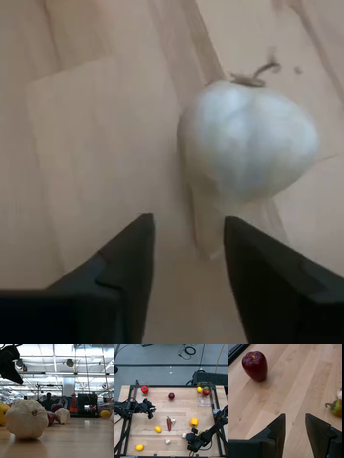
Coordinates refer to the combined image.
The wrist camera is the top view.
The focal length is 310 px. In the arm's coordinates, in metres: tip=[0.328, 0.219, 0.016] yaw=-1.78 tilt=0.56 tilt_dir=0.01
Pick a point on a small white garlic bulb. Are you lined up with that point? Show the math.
Small white garlic bulb: at (248, 141)
Going straight down, the gripper lands at: (196, 226)
Gap right in the picture ≈ 0.018 m
Gap up in the picture ≈ 0.027 m
Picture right, in the arm's axes = (cos(yaw), sin(yaw)) = (cos(-1.78), sin(-1.78)) = (-0.208, -0.978)
Picture up, in the arm's axes = (-sin(yaw), cos(yaw)) = (0.978, -0.208)
Move = gap right × picture right + gap up × picture up = 0.018 × (-0.208, -0.978) + 0.027 × (0.978, -0.208) = (0.023, -0.023) m
New position = tip + move = (0.328, 0.219) + (0.023, -0.023) = (0.351, 0.196) m
Length of the move = √(0.023² + (-0.023)²) = 0.033 m
Lined up (within 0.02 m)? 0.033 ≥ 0.02, so no
